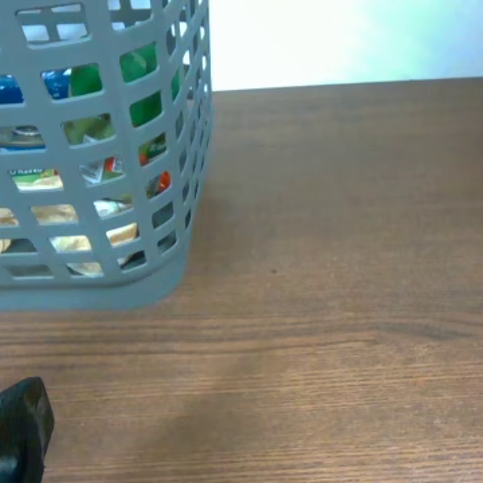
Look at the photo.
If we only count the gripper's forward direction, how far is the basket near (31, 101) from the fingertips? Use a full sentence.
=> Measured along the approach axis, the fingertips are short of the basket by 11.7 cm.
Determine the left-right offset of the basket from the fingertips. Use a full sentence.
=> In the left-right direction, the basket is displaced from the claw by 10.4 cm left.
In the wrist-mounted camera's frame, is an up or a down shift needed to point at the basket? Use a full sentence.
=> For pointing at the basket, the required shift in the wrist image is up.
